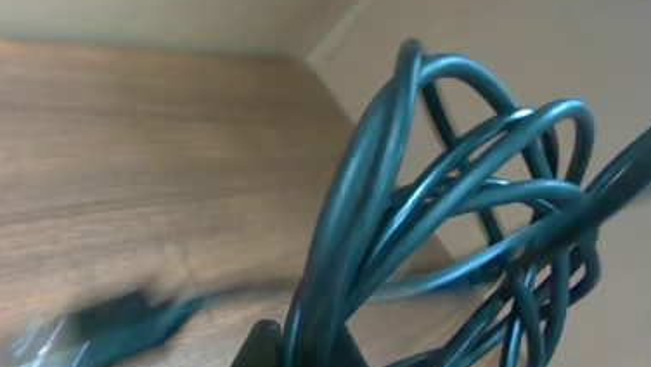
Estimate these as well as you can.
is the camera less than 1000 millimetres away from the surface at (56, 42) yes
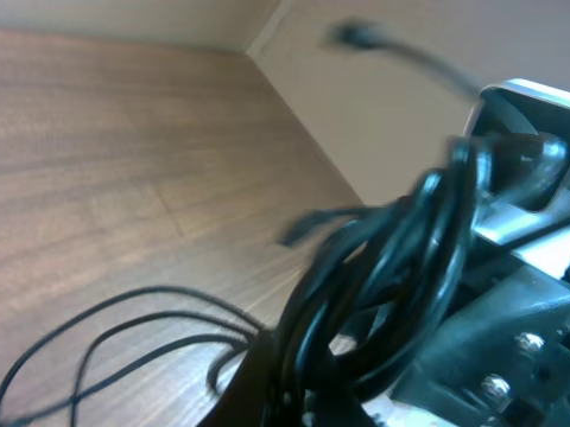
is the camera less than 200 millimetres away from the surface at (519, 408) yes
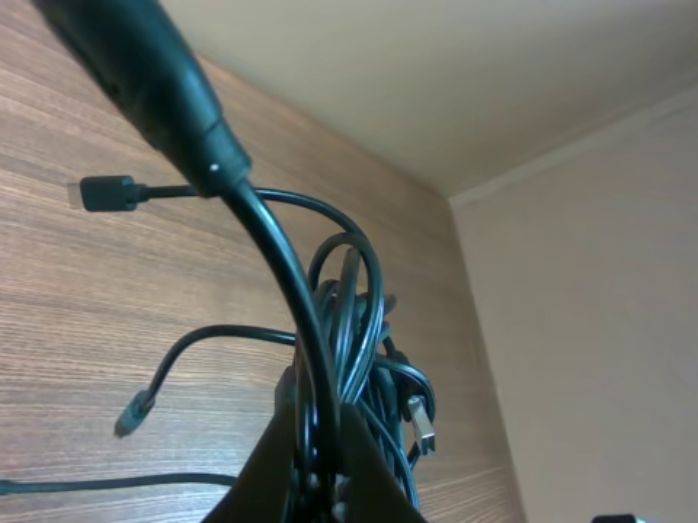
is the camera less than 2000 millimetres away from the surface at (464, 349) yes
